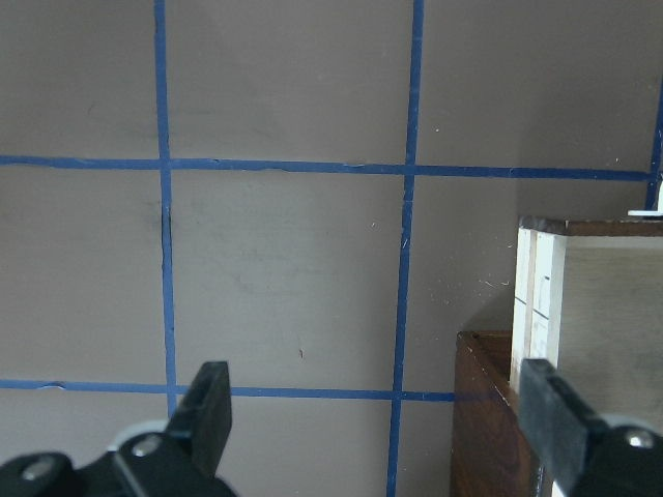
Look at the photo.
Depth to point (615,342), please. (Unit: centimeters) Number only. 36.5
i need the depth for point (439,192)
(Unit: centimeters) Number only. 47.1
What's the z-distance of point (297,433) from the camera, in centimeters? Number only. 51.5
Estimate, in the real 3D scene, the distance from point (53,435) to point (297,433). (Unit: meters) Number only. 0.263
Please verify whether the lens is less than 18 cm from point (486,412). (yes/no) No.
